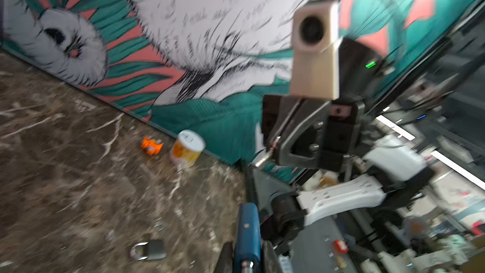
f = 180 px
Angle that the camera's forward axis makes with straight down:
67°
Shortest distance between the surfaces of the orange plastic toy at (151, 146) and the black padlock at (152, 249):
193mm
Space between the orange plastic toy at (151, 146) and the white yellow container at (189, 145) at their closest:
23mm
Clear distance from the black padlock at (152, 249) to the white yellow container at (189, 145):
197mm
